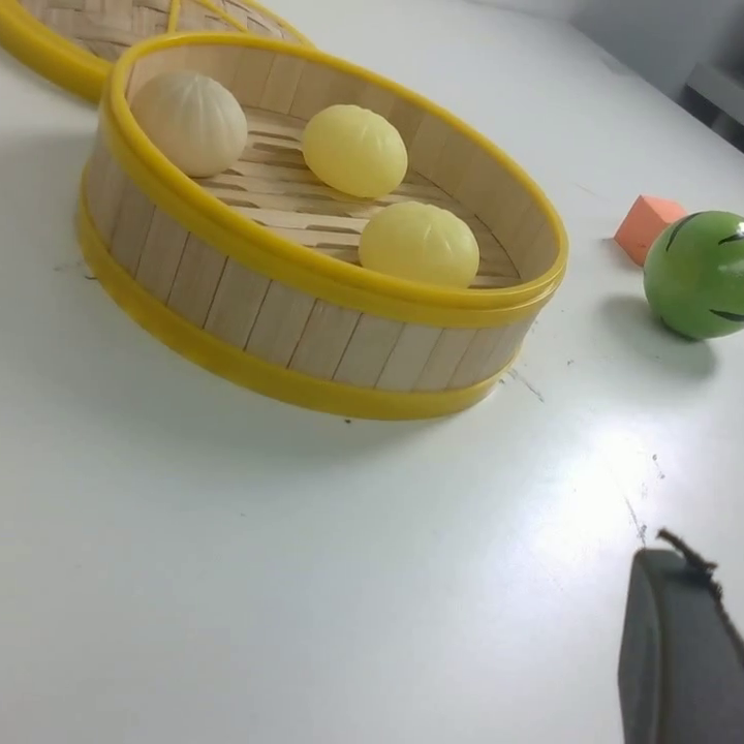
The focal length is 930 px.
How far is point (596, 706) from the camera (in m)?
0.324
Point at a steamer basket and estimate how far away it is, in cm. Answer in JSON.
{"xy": [223, 251], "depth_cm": 34.9}
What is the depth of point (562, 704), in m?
0.317
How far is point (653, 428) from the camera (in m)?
0.490
